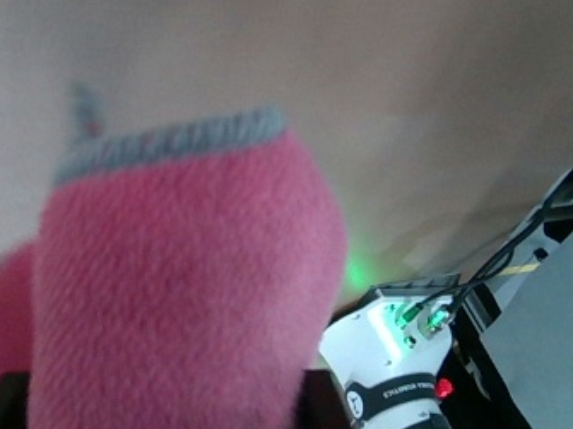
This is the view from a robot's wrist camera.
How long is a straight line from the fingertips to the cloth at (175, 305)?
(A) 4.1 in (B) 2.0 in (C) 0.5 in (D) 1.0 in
B
